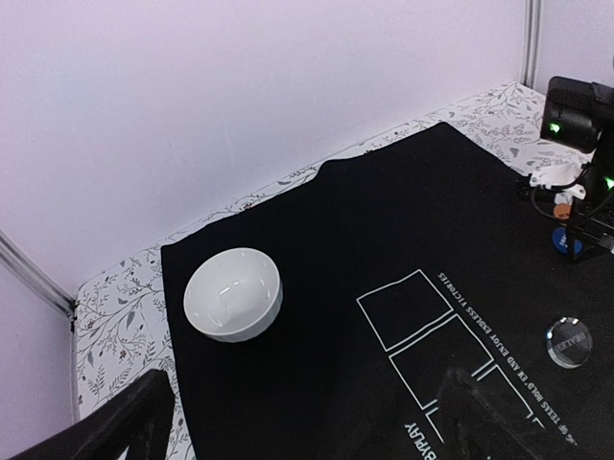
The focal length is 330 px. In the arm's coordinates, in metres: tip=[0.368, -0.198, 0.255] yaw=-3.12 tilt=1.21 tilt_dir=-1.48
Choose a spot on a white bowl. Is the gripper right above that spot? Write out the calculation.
White bowl: at (233, 294)
Spot straight below the gripper: (353, 447)
Error right in the picture ≈ -0.136 m
Error up in the picture ≈ 0.187 m
Picture right, in the arm's axes = (cos(yaw), sin(yaw)) = (cos(-3.12), sin(-3.12)) = (-1.000, -0.022)
Picture up, in the arm's axes = (-sin(yaw), cos(yaw)) = (0.022, -1.000)
Move = error right × picture right + error up × picture up = -0.136 × (-1.000, -0.022) + 0.187 × (0.022, -1.000) = (0.140, -0.184) m
New position = tip + move = (0.368, -0.198) + (0.140, -0.184) = (0.508, -0.382) m
Length of the move = √(0.140² + (-0.184)²) = 0.231 m
Lined up (within 0.02 m)? 0.231 ≥ 0.02, so no
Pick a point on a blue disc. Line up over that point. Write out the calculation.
Blue disc: at (559, 239)
Spot straight below the gripper: (353, 447)
Error right in the picture ≈ 0.316 m
Error up in the picture ≈ 0.205 m
Picture right, in the arm's axes = (cos(yaw), sin(yaw)) = (cos(-3.12), sin(-3.12)) = (-1.000, -0.022)
Picture up, in the arm's axes = (-sin(yaw), cos(yaw)) = (0.022, -1.000)
Move = error right × picture right + error up × picture up = 0.316 × (-1.000, -0.022) + 0.205 × (0.022, -1.000) = (-0.311, -0.212) m
New position = tip + move = (0.368, -0.198) + (-0.311, -0.212) = (0.057, -0.410) m
Length of the move = √((-0.311)² + (-0.212)²) = 0.376 m
Lined up before moving (within 0.02 m)? 0.376 ≥ 0.02, so no
